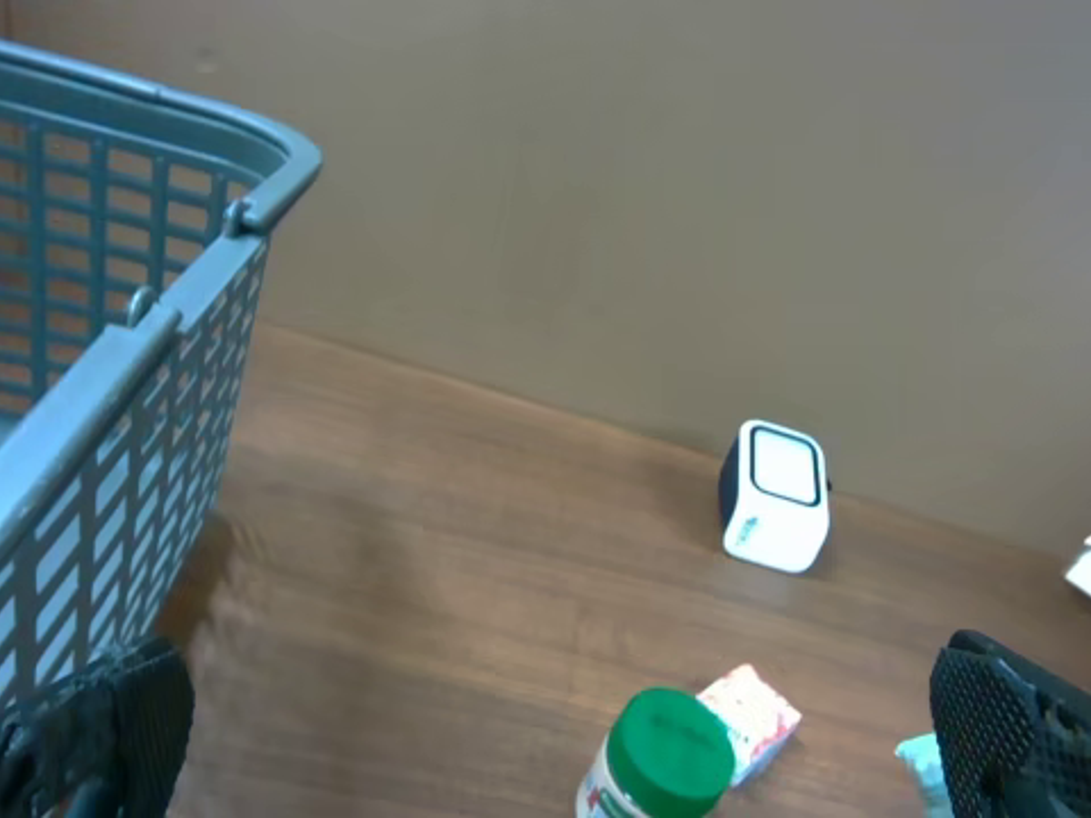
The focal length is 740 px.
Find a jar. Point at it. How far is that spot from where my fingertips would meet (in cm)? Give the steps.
Where the fingertips would meet: pixel (562, 670), depth ~ 9.5 cm
Jar: pixel (662, 771), depth ~ 37.4 cm
Ahead = object depth - fingertip depth = 37.4 - 9.5 = 27.9 cm
Right of the fingertips ~ 4.8 cm
Down from the fingertips ~ 15.0 cm
Straight-line distance = sqrt(ahead**2 + right**2 + down**2) = sqrt(27.9**2 + 4.8**2 + 15.0**2) = 32.0 cm
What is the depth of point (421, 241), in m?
0.73
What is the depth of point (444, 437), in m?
0.71
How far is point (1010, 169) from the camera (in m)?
0.66
